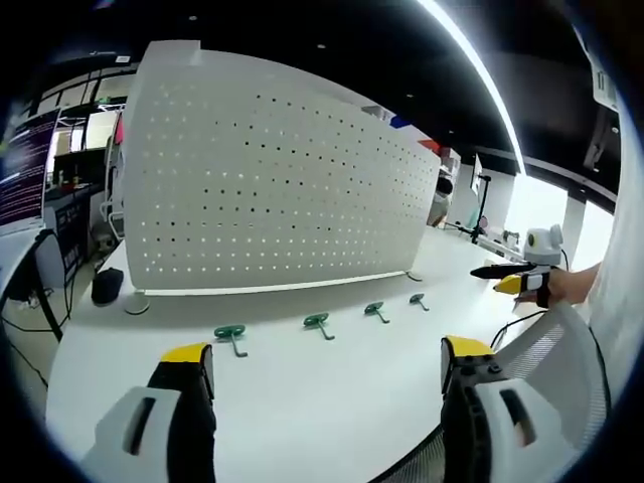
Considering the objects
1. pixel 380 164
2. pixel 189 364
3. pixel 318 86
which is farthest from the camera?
pixel 318 86

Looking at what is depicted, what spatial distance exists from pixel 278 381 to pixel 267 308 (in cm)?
14.9

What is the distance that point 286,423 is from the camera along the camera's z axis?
158 mm

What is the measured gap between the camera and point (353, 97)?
9.175 feet

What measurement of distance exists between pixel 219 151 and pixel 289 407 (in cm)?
34.1

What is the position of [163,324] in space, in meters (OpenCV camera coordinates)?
(-0.236, 0.115, 0.228)

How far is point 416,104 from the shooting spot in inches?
112.32

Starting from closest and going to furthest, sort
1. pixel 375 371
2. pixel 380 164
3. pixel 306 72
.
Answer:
pixel 375 371 < pixel 380 164 < pixel 306 72

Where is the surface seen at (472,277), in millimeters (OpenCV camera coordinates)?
(607, 130, 722)

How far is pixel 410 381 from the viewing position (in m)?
0.234

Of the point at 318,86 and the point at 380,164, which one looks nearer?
the point at 380,164

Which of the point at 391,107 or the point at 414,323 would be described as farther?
the point at 391,107

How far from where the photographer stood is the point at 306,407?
0.599ft

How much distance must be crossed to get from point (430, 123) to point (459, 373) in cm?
462.8

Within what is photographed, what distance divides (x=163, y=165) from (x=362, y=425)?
0.414 meters

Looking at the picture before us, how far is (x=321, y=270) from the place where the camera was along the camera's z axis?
44.5 centimetres

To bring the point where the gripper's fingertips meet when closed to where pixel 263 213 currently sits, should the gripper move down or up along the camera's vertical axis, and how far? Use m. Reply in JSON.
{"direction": "up", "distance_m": 0.102}

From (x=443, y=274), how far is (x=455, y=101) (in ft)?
11.204

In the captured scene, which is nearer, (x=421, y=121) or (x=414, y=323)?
(x=414, y=323)

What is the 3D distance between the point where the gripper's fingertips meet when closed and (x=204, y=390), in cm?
7.8

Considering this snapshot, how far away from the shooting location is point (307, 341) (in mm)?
288

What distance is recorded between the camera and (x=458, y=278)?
26.59 inches

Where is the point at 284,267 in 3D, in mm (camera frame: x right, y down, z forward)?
(-77, 40, 394)

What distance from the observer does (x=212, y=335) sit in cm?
24.8

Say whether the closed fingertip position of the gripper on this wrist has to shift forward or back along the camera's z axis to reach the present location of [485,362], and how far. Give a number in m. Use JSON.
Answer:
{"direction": "back", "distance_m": 0.059}

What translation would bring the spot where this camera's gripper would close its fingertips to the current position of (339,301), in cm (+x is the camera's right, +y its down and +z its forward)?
(3.1, 6.0, 28.9)

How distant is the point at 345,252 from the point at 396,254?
0.610 feet
